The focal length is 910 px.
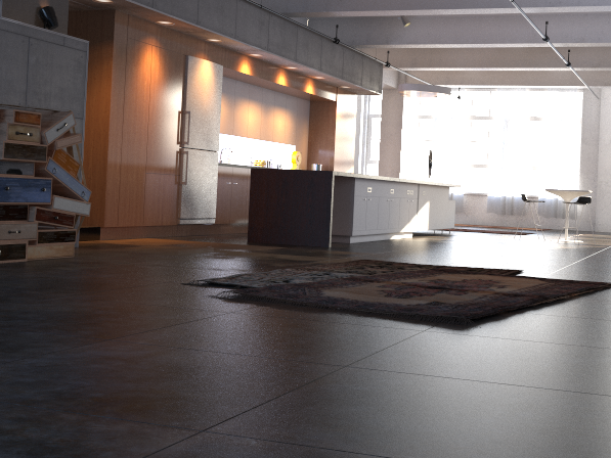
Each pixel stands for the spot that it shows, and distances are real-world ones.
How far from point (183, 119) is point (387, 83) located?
10.2m

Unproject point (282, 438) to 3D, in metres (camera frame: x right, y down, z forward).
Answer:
(-0.06, 0.57, 2.54)

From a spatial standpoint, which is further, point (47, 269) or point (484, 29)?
point (484, 29)

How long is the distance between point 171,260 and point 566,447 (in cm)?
627

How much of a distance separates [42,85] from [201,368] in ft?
20.5

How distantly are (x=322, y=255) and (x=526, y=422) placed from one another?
7209mm

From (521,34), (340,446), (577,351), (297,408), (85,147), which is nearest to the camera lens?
(340,446)

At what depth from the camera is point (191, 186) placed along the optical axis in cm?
1250

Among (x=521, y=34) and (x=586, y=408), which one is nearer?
(x=586, y=408)

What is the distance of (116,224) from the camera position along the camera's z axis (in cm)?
1108

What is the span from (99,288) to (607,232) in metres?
19.1

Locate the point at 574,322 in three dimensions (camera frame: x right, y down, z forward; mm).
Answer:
(1551, 542, 5139)

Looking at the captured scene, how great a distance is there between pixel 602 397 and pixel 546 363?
24.9 inches

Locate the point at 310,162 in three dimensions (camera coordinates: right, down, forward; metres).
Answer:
(0.10, -1.29, 17.45)

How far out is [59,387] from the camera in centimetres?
309

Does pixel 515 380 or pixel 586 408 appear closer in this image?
pixel 586 408

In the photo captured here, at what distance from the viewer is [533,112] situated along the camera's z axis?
23870 mm

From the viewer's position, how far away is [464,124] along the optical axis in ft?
80.4

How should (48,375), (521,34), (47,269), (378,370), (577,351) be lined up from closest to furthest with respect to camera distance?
(48,375) < (378,370) < (577,351) < (47,269) < (521,34)

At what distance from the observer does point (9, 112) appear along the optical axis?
7.56 meters

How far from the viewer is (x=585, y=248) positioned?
13.8 m

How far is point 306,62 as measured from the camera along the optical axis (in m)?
14.6

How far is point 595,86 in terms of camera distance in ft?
67.3
